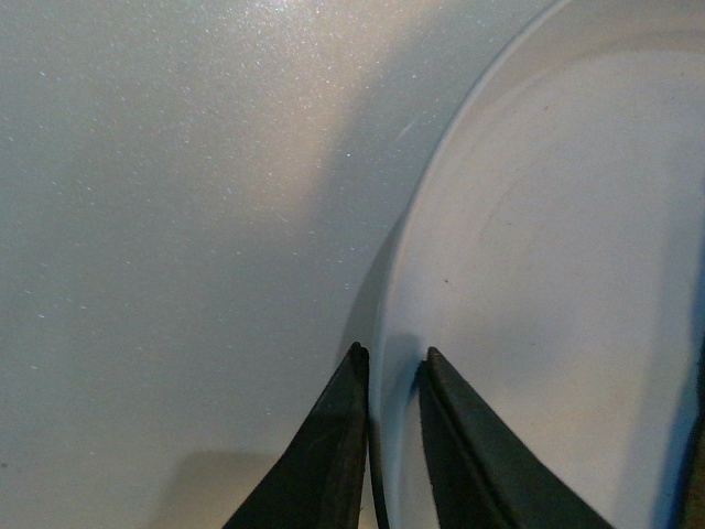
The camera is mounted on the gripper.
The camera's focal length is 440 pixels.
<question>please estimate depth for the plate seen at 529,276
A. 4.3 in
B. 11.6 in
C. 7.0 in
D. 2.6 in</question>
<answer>A</answer>
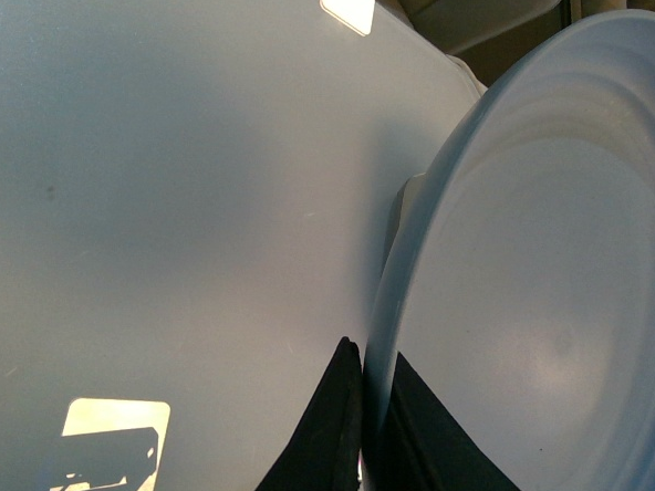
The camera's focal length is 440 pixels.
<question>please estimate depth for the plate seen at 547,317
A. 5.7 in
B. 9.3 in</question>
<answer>A</answer>
